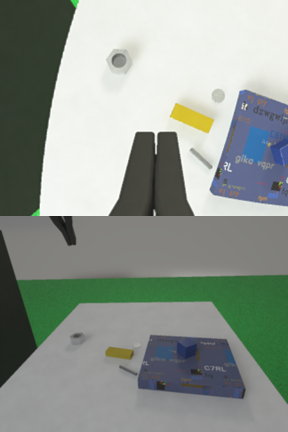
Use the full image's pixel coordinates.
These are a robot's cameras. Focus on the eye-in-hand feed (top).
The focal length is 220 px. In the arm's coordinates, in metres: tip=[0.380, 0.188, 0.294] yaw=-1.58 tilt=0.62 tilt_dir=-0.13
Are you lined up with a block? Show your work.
Block: pixel (191, 118)
Spot straight below the gripper: (148, 121)
Offset right in the image: about 0.070 m
Offset up in the image: about 0.005 m
Image right, in the arm's axes = (cos(yaw), sin(yaw)) = (cos(-1.58), sin(-1.58)) = (-0.009, -1.000)
Image up, in the arm's axes = (-sin(yaw), cos(yaw)) = (1.000, -0.009)
Move = offset right * image right + offset up * image up = 0.070 * (-0.009, -1.000) + 0.005 * (1.000, -0.009) = (0.004, -0.070) m
New position = tip + move = (0.380, 0.188) + (0.004, -0.070) = (0.384, 0.118) m
Length of the move = sqrt(0.004^2 + (-0.070)^2) = 0.070 m
Lined up (within 0.02 m)? 0.070 >= 0.02, so no
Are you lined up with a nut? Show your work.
Nut: pixel (117, 54)
Spot straight below the gripper: (148, 121)
Offset right in the image: about -0.053 m
Offset up in the image: about 0.111 m
Image right, in the arm's axes = (cos(yaw), sin(yaw)) = (cos(-1.58), sin(-1.58)) = (-0.009, -1.000)
Image up, in the arm's axes = (-sin(yaw), cos(yaw)) = (1.000, -0.009)
Move = offset right * image right + offset up * image up = -0.053 * (-0.009, -1.000) + 0.111 * (1.000, -0.009) = (0.111, 0.052) m
New position = tip + move = (0.380, 0.188) + (0.111, 0.052) = (0.491, 0.240) m
Length of the move = sqrt(0.111^2 + 0.052^2) = 0.123 m
Lined up (within 0.02 m)? 0.123 >= 0.02, so no
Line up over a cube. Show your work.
Cube: pixel (283, 152)
Spot straight below the gripper: (148, 121)
Offset right in the image: about 0.220 m
Offset up in the image: about -0.056 m
Image right, in the arm's axes = (cos(yaw), sin(yaw)) = (cos(-1.58), sin(-1.58)) = (-0.009, -1.000)
Image up, in the arm's axes = (-sin(yaw), cos(yaw)) = (1.000, -0.009)
Move = offset right * image right + offset up * image up = 0.220 * (-0.009, -1.000) + (-0.056) * (1.000, -0.009) = (-0.058, -0.219) m
New position = tip + move = (0.380, 0.188) + (-0.058, -0.219) = (0.322, -0.031) m
Length of the move = sqrt((-0.058)^2 + (-0.219)^2) = 0.227 m
Lined up before the move (within 0.02 m)? 0.227 >= 0.02, so no
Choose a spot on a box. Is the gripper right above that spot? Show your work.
Box: pixel (254, 155)
Spot straight below the gripper: (148, 121)
Offset right in the image: about 0.180 m
Offset up in the image: about -0.062 m
Image right, in the arm's axes = (cos(yaw), sin(yaw)) = (cos(-1.58), sin(-1.58)) = (-0.009, -1.000)
Image up, in the arm's axes = (-sin(yaw), cos(yaw)) = (1.000, -0.009)
Move = offset right * image right + offset up * image up = 0.180 * (-0.009, -1.000) + (-0.062) * (1.000, -0.009) = (-0.064, -0.179) m
New position = tip + move = (0.380, 0.188) + (-0.064, -0.179) = (0.316, 0.009) m
Length of the move = sqrt((-0.064)^2 + (-0.179)^2) = 0.190 m
Lined up (within 0.02 m)? 0.190 >= 0.02, so no
